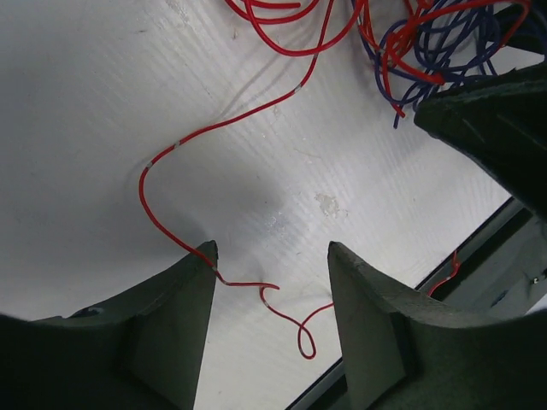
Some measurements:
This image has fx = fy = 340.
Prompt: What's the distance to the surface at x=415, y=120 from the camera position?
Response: That's 0.147 m.

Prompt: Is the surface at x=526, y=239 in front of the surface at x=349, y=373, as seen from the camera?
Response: no

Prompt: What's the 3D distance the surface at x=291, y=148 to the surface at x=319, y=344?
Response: They're about 0.141 m apart.

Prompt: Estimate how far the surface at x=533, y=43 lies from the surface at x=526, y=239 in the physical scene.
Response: roughly 0.179 m

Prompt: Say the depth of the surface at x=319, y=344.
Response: Around 0.224 m.

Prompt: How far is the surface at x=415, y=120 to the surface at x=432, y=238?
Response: Just about 0.109 m.

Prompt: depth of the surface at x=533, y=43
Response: Close to 0.160 m.

